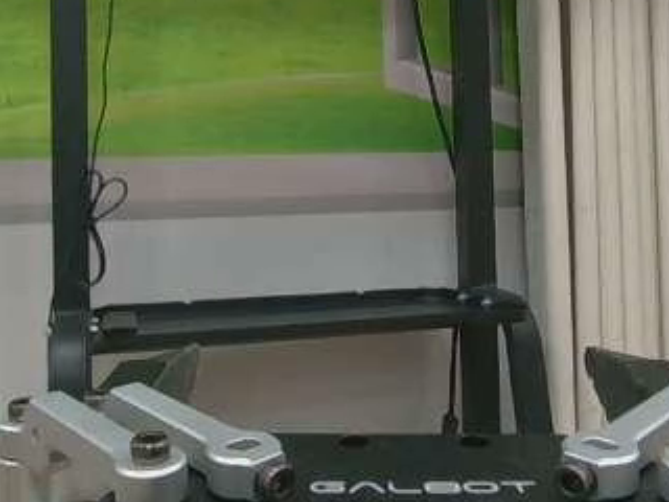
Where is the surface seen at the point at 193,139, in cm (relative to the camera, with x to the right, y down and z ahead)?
(-19.0, -15.2, 110.0)

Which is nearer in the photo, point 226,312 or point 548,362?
point 226,312

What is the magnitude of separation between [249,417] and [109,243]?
30.4 centimetres

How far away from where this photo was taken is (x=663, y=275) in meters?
1.119

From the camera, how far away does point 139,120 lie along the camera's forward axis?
1.081 meters

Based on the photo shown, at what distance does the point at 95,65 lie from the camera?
106.1 cm

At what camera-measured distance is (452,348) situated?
3.649 ft

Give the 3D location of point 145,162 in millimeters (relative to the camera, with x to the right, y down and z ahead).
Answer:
(-252, -119, 1087)

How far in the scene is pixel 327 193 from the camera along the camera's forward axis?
115.0cm

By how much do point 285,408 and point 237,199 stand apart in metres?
0.298

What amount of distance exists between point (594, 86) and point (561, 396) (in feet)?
1.377

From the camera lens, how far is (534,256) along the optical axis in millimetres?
1149

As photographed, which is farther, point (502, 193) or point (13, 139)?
point (502, 193)

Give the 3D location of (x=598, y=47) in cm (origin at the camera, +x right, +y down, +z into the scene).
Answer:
(35.9, -27.7, 107.9)

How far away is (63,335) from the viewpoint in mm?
863

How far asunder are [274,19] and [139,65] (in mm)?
196

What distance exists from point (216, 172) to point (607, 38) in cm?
56.3

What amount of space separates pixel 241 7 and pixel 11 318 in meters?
0.510

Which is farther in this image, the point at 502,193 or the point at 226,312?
the point at 502,193

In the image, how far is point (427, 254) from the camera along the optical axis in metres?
1.192

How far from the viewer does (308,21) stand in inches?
44.26
